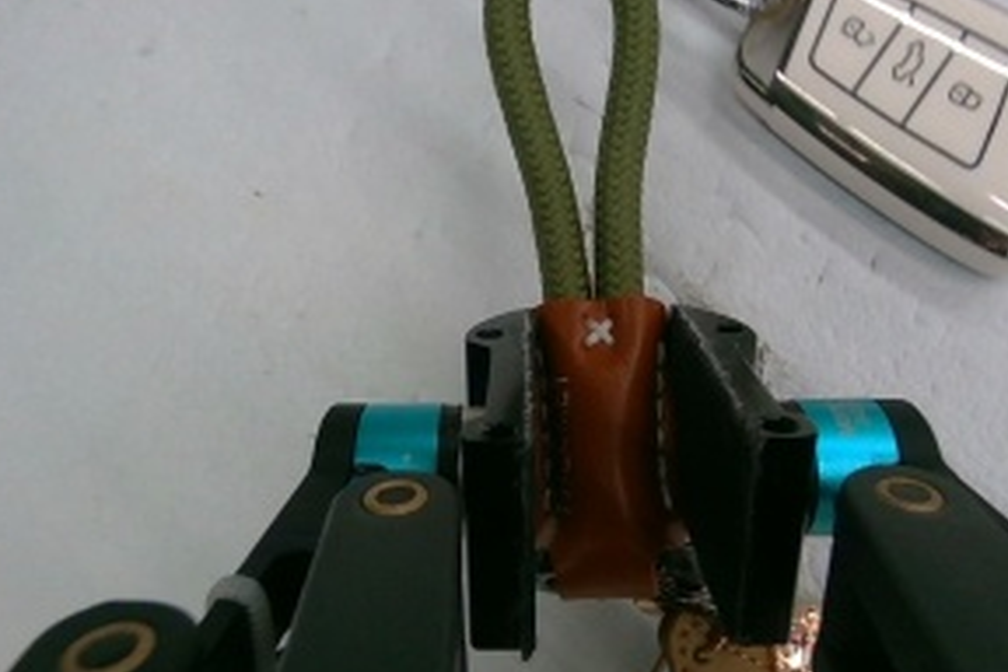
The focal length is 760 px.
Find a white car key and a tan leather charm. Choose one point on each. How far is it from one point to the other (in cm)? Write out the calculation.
White car key: at (943, 110), depth ≈ 13.2 cm
Tan leather charm: at (603, 512), depth ≈ 9.2 cm
Difference across the image ≈ 8.8 cm
Depth difference = 13.2 − 9.2 = 4.0 cm
Total distance = √(difference across the image² + depth difference²) = √(8.8² + 4.0²) = 9.7 cm
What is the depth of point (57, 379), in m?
0.153
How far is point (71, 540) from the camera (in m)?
0.145
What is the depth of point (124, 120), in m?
0.166
